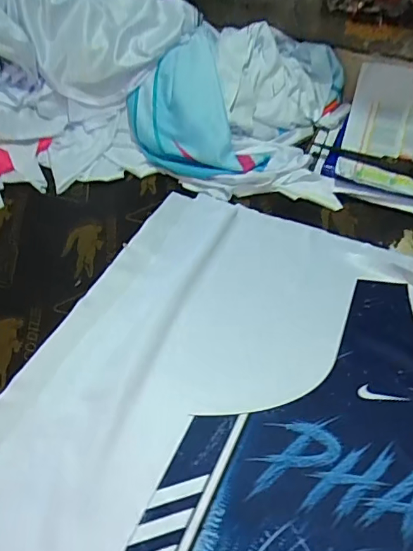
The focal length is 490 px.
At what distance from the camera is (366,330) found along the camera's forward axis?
625 millimetres

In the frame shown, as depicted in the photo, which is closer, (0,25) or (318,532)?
(318,532)

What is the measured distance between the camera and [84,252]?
0.714m

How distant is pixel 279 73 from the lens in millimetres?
905

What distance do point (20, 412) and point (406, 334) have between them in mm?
471

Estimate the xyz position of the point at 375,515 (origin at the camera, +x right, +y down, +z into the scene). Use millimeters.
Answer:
(164, 233, 472)

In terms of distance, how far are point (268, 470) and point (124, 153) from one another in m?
0.580

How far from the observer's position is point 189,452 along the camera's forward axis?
51.2 cm

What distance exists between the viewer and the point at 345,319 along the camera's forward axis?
0.667 metres

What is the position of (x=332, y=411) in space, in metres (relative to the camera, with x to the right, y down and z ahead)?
(0.141, 0.152, 0.547)

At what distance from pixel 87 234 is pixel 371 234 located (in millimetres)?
425

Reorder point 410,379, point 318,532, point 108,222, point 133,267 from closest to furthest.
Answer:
point 318,532 → point 410,379 → point 133,267 → point 108,222

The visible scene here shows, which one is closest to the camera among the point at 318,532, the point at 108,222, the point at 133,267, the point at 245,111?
the point at 318,532

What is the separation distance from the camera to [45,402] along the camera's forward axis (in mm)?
536

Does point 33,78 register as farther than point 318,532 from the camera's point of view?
Yes

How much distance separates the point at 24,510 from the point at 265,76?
0.793 metres

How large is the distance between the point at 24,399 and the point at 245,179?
472mm

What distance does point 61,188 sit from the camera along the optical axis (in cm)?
80.4

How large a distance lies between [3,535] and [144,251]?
0.394 m

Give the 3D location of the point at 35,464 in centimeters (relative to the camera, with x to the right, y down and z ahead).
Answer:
(-17.4, 19.1, 49.0)

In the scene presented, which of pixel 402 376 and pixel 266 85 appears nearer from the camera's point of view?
pixel 402 376

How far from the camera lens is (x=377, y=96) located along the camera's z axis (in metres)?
0.879

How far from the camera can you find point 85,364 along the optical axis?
57.4cm
